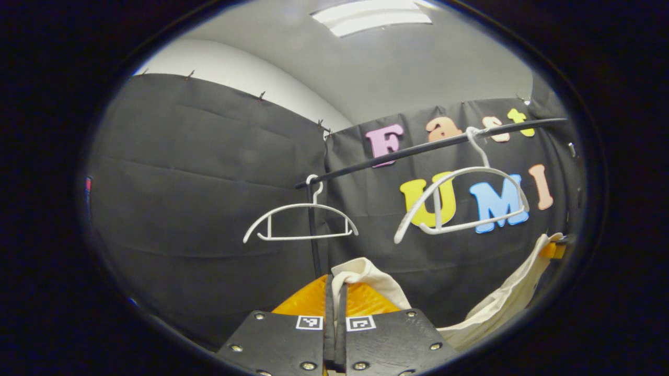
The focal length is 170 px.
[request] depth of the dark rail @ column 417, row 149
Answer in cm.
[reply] 33.4 centimetres.
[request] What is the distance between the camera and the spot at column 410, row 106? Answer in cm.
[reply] 240.8 centimetres.
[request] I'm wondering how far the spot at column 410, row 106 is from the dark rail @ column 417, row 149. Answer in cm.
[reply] 287.6 centimetres.
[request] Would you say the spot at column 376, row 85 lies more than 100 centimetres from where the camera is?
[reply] Yes.
